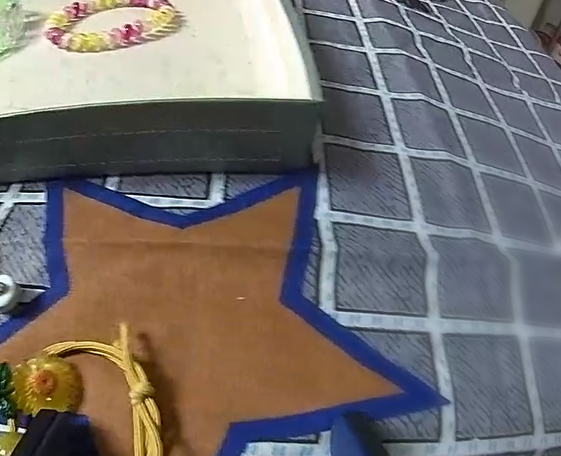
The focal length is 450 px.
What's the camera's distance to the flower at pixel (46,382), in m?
0.109 metres
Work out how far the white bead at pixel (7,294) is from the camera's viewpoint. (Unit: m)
0.118 metres
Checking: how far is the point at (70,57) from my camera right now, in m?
0.205 metres
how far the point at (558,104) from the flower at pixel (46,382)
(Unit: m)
0.347 metres
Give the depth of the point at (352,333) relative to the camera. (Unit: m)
0.140 metres
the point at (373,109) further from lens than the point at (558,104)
No
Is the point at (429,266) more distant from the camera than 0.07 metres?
Yes
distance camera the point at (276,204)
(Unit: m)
0.165 metres
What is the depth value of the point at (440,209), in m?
0.181 metres
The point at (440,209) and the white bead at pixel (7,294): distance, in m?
0.164 metres
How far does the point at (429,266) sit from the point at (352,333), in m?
0.043 metres
